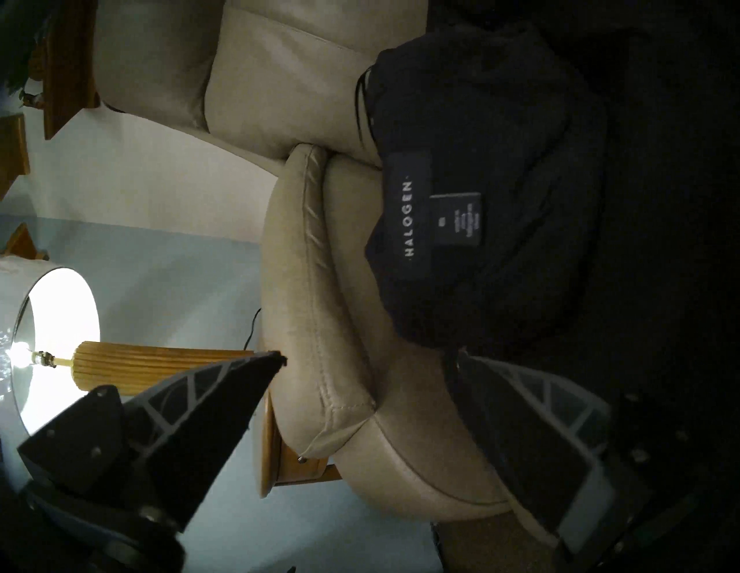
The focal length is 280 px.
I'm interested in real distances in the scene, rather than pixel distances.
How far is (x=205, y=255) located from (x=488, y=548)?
1.575m

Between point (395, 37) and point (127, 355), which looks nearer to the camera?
point (395, 37)

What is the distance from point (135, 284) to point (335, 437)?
4.114ft

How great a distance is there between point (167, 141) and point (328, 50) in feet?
3.164

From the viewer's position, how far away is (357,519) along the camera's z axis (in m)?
0.837

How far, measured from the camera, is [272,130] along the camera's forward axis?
448 millimetres

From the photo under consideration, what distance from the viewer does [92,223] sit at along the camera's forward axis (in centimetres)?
112.7

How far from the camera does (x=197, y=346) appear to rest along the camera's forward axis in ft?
3.353

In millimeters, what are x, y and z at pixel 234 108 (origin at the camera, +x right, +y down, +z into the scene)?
(-221, -291, 437)

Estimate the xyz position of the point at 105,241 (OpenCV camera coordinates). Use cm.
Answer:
(-119.7, -18.0, 111.3)

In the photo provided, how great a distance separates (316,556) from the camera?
2.374ft

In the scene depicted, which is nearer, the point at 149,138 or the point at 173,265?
the point at 149,138

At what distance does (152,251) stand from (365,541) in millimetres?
1447

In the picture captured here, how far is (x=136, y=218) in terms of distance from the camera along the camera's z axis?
3.879ft

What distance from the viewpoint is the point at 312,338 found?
9.05 inches

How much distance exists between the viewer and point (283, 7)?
304 mm

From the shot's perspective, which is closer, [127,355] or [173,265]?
[127,355]

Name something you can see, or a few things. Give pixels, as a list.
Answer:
- dark brand label (413, 213)
